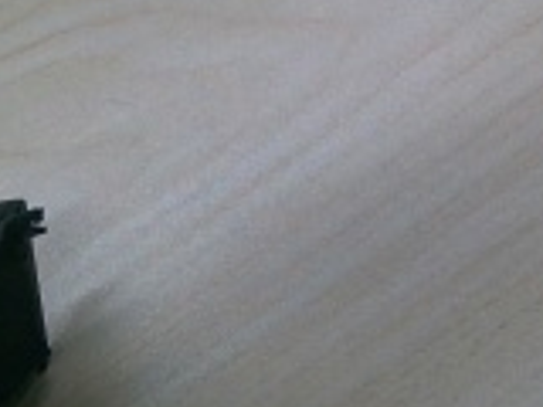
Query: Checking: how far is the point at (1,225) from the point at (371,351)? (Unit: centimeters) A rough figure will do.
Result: ~5 cm
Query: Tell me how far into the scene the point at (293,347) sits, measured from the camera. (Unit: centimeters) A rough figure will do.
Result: ~10 cm
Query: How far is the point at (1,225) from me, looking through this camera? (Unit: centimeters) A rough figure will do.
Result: ~8 cm
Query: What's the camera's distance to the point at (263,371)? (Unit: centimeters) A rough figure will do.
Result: ~10 cm
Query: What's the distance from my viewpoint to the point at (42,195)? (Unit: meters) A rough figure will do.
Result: ~0.11 m
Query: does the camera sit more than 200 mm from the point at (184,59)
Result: No
